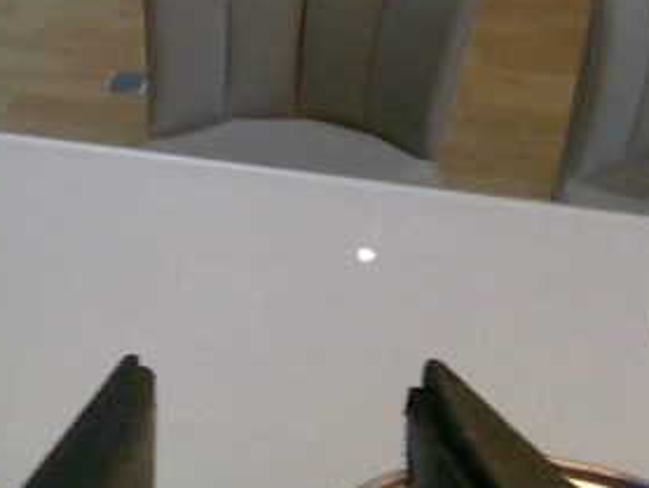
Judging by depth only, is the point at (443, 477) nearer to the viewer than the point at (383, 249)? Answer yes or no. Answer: Yes.
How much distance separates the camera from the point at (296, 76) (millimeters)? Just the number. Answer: 1502
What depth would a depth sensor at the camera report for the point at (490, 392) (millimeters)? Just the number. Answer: 622
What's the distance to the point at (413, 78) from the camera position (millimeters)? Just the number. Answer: 1394
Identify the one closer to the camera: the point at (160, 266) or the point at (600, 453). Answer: point at (600, 453)
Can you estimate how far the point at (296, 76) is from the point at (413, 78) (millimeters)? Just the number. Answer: 207
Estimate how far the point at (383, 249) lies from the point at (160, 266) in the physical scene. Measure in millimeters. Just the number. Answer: 171
